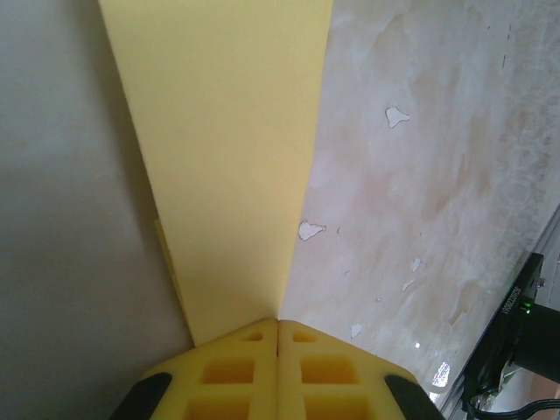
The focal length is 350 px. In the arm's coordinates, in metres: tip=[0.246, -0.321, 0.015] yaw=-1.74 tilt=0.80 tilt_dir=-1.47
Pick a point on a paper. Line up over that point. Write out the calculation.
Paper: pixel (228, 157)
Where the gripper would land: (270, 334)
Offset right in the picture ≈ -0.016 m
Offset up in the picture ≈ 0.050 m
Picture right, in the arm's axes = (cos(yaw), sin(yaw)) = (cos(-1.74), sin(-1.74)) = (-0.168, -0.986)
Picture up, in the arm's axes = (-sin(yaw), cos(yaw)) = (0.986, -0.168)
Move = offset right · picture right + offset up · picture up = -0.016 · (-0.168, -0.986) + 0.050 · (0.986, -0.168) = (0.052, 0.007) m
New position = tip + move = (0.246, -0.321) + (0.052, 0.007) = (0.298, -0.314) m
Length of the move = √(0.052² + 0.007²) = 0.052 m
Lined up before the move (within 0.02 m)? 0.052 ≥ 0.02, so no
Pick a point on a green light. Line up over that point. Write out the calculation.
Green light: pixel (528, 305)
Where the gripper would land: (270, 334)
Offset right in the picture ≈ 0.318 m
Offset up in the picture ≈ -0.111 m (as if seen from straight overhead; perspective puts the point's pixel above the landing spot)
Picture right, in the arm's axes = (cos(yaw), sin(yaw)) = (cos(-1.74), sin(-1.74)) = (-0.168, -0.986)
Picture up, in the arm's axes = (-sin(yaw), cos(yaw)) = (0.986, -0.168)
Move = offset right · picture right + offset up · picture up = 0.318 · (-0.168, -0.986) + (-0.111) · (0.986, -0.168) = (-0.163, -0.295) m
New position = tip + move = (0.246, -0.321) + (-0.163, -0.295) = (0.083, -0.616) m
Length of the move = √((-0.163)² + (-0.295)²) = 0.337 m
Lined up before the move (within 0.02 m)? 0.337 ≥ 0.02, so no
